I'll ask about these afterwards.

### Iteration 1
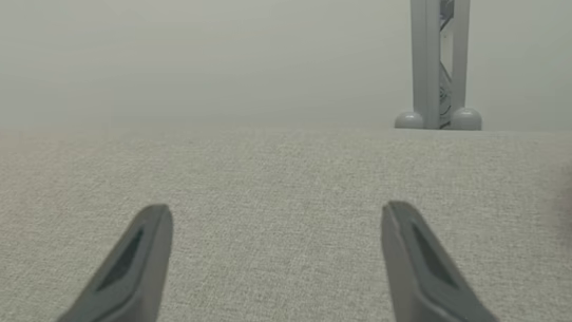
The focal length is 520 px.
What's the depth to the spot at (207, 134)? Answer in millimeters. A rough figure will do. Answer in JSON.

{"value_mm": 456}

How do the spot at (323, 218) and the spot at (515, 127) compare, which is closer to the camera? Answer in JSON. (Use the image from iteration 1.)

{"value": "spot at (323, 218)"}

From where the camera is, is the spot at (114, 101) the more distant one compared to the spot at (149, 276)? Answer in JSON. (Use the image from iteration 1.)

{"value": true}


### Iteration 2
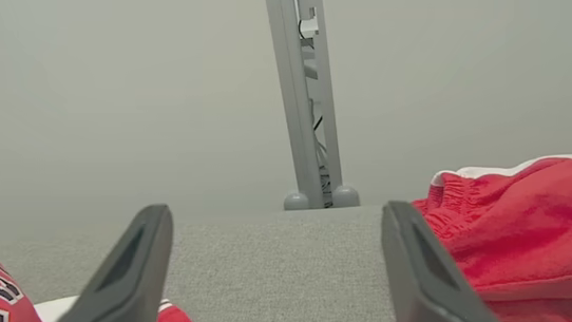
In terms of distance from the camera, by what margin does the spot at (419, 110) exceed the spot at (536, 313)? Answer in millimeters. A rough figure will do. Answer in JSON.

{"value_mm": 409}

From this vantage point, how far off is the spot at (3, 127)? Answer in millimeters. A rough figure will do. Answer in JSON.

{"value_mm": 762}


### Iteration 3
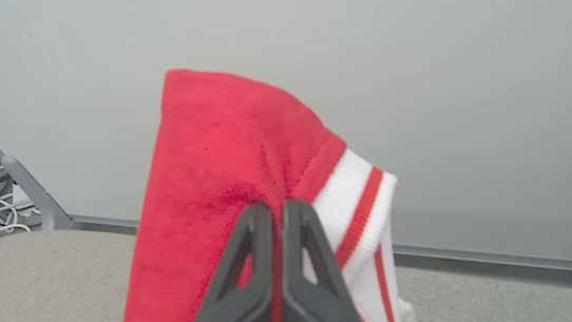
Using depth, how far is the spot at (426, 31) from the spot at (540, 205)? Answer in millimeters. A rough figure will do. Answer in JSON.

{"value_mm": 218}

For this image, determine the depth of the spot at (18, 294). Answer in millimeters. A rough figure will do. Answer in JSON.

{"value_mm": 470}

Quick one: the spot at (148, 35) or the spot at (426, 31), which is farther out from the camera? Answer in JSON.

{"value": "spot at (148, 35)"}


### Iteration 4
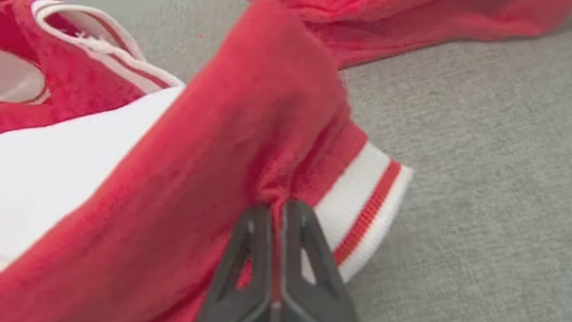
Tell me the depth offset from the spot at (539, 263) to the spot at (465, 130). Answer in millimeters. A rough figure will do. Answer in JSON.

{"value_mm": 27}

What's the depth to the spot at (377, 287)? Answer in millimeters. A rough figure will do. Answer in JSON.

{"value_mm": 146}

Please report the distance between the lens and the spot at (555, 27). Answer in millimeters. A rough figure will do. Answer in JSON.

{"value_mm": 176}


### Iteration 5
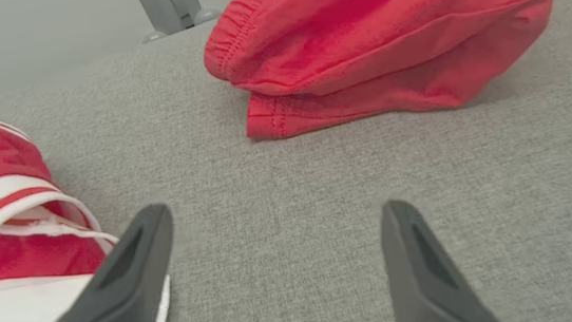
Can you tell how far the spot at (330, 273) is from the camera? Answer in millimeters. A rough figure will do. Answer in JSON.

{"value_mm": 179}

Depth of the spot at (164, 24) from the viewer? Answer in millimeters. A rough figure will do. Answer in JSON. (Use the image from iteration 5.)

{"value_mm": 644}

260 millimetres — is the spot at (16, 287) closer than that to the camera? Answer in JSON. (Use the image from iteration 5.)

{"value": true}

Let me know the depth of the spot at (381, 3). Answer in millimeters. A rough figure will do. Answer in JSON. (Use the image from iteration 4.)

{"value_mm": 172}

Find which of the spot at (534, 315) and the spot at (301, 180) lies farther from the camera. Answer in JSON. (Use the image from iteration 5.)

{"value": "spot at (301, 180)"}

